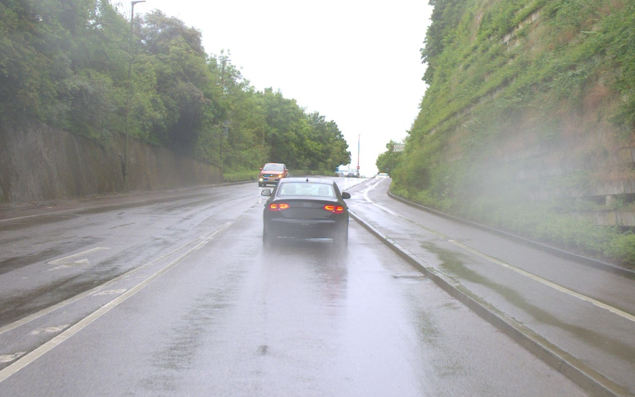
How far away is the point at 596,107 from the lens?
26902 mm

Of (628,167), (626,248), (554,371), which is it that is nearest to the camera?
(554,371)

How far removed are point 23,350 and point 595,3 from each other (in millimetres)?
21883

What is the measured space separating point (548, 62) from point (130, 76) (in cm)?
2297

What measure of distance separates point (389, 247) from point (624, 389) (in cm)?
1614

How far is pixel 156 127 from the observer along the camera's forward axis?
186ft

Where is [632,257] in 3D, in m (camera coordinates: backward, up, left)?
(-19.54, -0.93, -5.05)

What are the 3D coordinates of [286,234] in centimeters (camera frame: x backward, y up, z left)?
(-2399, -70, 61)

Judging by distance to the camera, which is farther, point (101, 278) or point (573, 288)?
point (101, 278)

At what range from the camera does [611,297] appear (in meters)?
14.7

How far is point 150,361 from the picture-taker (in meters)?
9.86

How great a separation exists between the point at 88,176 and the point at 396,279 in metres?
27.6

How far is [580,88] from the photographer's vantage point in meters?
27.5

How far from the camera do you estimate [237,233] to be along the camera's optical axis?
27.9m

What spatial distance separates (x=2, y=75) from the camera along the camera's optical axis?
34.5m

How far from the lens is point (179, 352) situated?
10.3 meters

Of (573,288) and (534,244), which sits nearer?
(573,288)

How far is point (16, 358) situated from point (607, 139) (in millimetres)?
17449

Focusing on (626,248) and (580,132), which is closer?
(626,248)

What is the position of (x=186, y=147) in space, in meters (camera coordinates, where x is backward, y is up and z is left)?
(-64.24, 2.69, 6.91)

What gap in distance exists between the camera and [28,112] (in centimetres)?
3753

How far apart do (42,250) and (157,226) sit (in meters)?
8.34

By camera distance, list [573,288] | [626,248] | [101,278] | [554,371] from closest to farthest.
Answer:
[554,371], [573,288], [101,278], [626,248]
